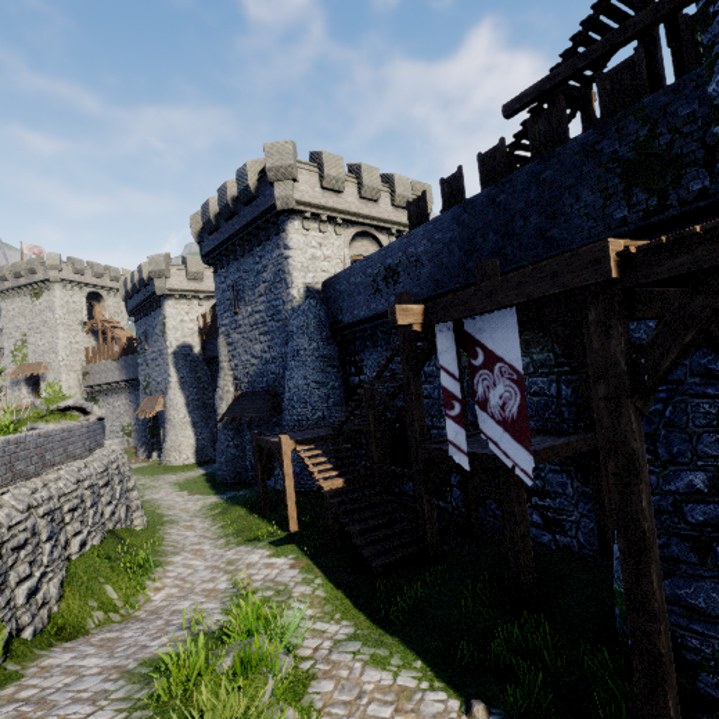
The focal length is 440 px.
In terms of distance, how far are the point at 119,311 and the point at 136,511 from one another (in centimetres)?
5195

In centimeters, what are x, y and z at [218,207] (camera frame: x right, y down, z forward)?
(-806, -881, 2574)

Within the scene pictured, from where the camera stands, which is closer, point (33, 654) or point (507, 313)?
point (507, 313)

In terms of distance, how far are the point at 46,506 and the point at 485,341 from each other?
9.87 metres

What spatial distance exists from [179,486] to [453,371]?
963 inches

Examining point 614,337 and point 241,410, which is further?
point 241,410

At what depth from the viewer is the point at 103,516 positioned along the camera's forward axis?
13694mm

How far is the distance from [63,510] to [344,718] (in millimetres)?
8428

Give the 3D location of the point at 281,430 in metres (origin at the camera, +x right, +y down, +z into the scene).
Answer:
(-4.03, 3.67, 23.54)

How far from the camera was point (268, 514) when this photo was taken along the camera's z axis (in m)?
17.3

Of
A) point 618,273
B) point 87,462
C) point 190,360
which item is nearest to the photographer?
point 618,273

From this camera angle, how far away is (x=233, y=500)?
67.1 ft

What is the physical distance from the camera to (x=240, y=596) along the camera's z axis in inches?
412

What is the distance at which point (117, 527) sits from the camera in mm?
14552

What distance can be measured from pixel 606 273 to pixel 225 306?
26028 mm

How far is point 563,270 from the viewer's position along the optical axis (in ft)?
17.2

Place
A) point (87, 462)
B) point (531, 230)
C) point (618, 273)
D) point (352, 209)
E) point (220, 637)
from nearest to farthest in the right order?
point (618, 273)
point (220, 637)
point (531, 230)
point (87, 462)
point (352, 209)

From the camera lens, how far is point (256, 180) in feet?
75.5

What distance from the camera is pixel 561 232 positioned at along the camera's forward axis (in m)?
10.8

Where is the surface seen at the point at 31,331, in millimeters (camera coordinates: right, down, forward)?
(-39455, -3454, 54990)

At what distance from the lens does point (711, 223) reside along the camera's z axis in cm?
388

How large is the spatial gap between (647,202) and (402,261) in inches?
345

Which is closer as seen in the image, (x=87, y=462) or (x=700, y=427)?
(x=700, y=427)
